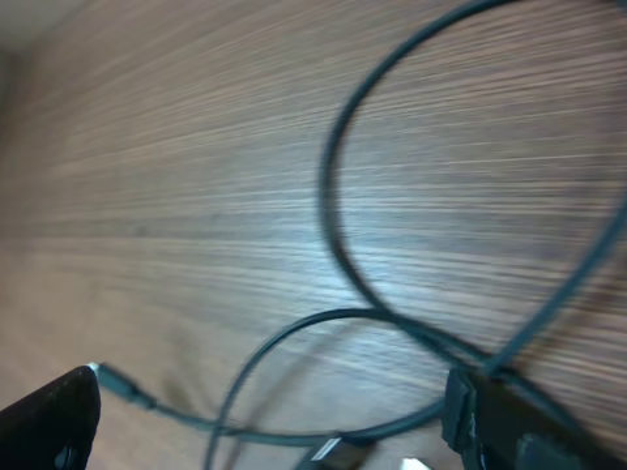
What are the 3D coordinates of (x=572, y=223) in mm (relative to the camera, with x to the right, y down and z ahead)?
(76, -3, 131)

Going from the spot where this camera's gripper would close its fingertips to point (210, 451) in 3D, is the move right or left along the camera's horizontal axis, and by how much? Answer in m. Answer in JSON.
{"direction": "left", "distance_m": 0.038}

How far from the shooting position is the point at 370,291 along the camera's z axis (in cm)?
16.4

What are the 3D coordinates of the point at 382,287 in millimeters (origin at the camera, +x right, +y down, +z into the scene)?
(25, 20, 161)

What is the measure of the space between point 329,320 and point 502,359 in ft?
0.209

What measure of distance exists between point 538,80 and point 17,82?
2.207ft

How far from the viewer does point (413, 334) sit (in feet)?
0.490

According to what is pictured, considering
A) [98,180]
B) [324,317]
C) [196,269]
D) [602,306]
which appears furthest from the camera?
[98,180]

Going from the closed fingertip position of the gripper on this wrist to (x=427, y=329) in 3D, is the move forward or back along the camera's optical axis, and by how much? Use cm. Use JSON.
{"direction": "forward", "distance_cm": 5.2}

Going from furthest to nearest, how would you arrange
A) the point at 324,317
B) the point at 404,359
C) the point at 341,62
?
the point at 341,62 → the point at 324,317 → the point at 404,359

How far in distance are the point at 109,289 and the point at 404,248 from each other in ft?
0.690

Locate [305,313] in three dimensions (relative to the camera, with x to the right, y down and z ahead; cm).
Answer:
(-0.4, 3.3, 17.9)

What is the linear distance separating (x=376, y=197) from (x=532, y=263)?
61 mm

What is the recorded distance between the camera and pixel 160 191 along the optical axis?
0.269m

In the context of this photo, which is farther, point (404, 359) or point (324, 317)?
point (324, 317)

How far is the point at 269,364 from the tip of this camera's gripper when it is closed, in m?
0.091

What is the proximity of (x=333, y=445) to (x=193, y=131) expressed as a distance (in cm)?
19.8

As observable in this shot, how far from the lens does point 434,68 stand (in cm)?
17.2

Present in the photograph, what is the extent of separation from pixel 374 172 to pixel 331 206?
0.076 ft

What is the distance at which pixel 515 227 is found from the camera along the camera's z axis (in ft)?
0.459

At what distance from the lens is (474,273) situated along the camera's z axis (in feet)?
0.470

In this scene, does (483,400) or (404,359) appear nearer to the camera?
(483,400)

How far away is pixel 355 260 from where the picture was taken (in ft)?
0.560

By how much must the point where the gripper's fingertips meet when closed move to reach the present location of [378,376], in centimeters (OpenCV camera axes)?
(3.1, 1.6, 5.9)

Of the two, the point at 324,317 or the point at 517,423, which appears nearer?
the point at 517,423

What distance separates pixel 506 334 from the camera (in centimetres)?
13.4

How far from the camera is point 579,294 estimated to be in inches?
4.95
